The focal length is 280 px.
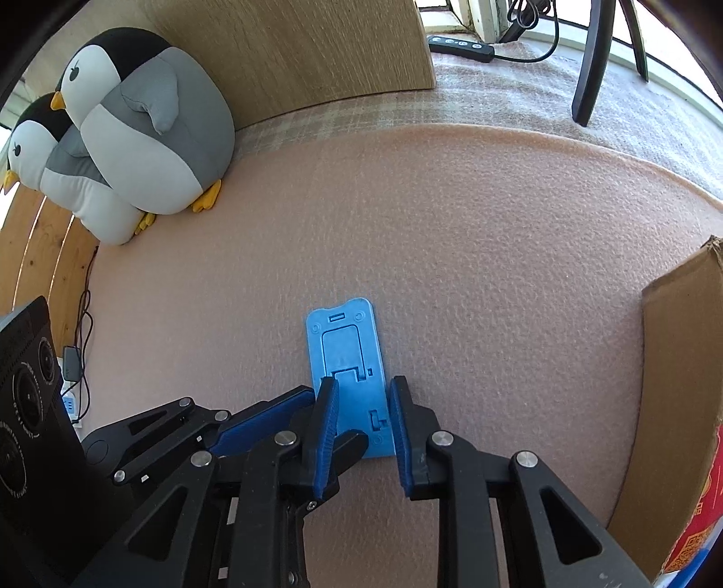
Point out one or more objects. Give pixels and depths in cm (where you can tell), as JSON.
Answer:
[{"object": "folded phone stand", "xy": [346, 376], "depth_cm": 12.8}, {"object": "pink felt mat", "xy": [452, 235], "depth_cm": 13.0}, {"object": "cardboard box", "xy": [678, 362]}]

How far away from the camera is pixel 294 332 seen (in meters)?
0.15

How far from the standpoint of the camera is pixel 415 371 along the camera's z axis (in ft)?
0.41

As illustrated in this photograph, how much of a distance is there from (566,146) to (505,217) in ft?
0.25

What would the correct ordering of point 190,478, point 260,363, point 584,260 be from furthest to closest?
point 260,363, point 584,260, point 190,478

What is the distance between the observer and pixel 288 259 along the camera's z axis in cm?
16.2

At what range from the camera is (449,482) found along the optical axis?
0.06 metres

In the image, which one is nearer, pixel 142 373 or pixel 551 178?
pixel 551 178

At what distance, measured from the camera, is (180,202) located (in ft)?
0.64

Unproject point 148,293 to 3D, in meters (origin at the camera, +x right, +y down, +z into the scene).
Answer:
(-0.218, -0.020, 0.222)

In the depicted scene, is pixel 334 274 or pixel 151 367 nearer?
pixel 334 274

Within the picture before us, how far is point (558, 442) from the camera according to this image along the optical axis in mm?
94

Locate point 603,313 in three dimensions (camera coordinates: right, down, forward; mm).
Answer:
(114, 0, 96)

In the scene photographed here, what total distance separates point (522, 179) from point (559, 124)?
0.225 ft

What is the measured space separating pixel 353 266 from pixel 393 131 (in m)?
0.10

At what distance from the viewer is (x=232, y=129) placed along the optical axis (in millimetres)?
189

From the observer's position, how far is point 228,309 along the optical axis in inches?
6.79

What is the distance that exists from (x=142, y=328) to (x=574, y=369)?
0.34m
